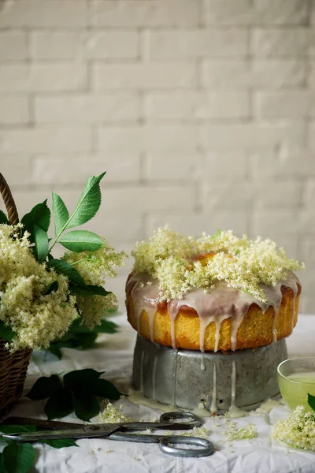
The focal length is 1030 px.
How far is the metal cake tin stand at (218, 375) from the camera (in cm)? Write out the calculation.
Endpoints: (132, 374), (277, 378)
Real size ≈ 17.1 cm
Apparent size = √((277 - 132)² + (378 - 374)²) = 145 px
Distance = focal length × real size / apparent size = 1030 × 17.1 / 145 = 121.5 cm
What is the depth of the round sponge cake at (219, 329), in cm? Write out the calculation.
Endpoints: (126, 313), (297, 318)
Real size ≈ 19.9 cm
Apparent size = √((297 - 126)² + (318 - 313)²) = 171 px
Distance = focal length × real size / apparent size = 1030 × 19.9 / 171 = 119.9 cm
